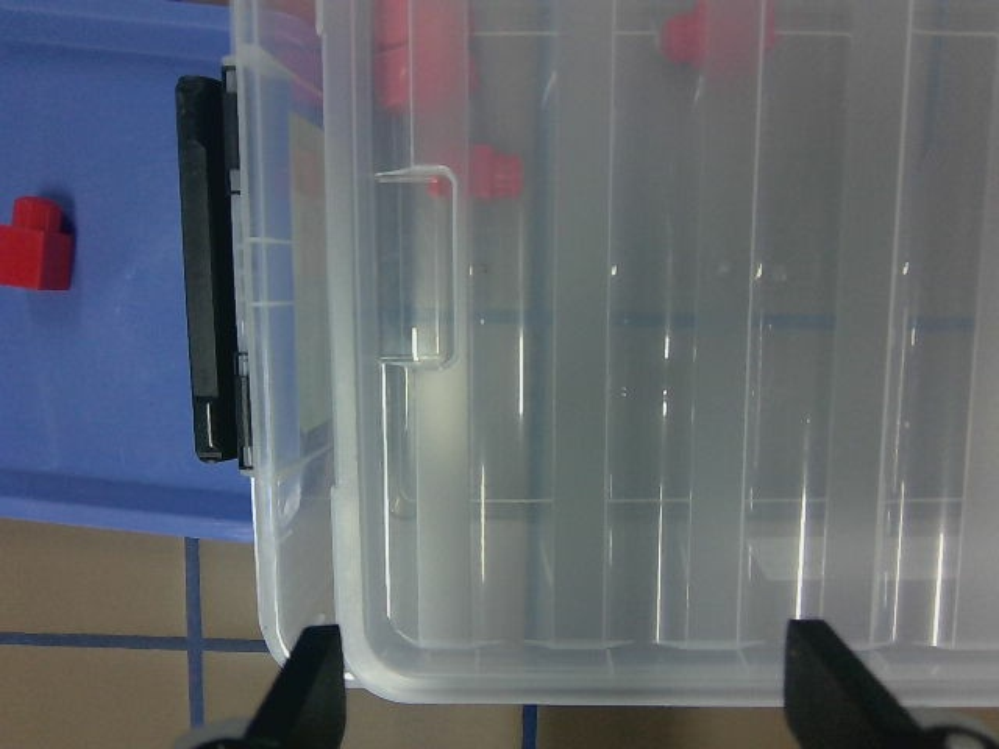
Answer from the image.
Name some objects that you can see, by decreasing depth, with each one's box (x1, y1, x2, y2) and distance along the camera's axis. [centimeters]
blue plastic tray: [0, 0, 251, 540]; 49.2 cm
red toy block: [0, 197, 73, 290]; 44.8 cm

